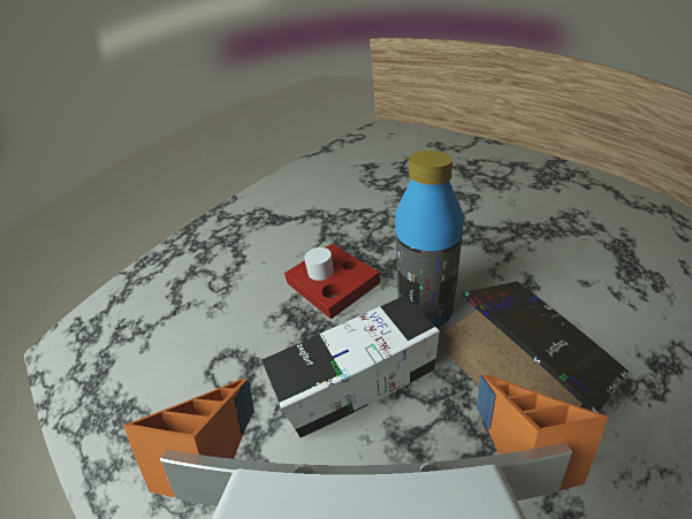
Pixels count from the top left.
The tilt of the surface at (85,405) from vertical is 90 degrees.
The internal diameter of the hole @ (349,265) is 0.6 in.
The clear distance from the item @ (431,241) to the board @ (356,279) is 1.2 in.
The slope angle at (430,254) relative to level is 90 degrees.
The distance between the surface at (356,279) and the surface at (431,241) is 4.6 in.
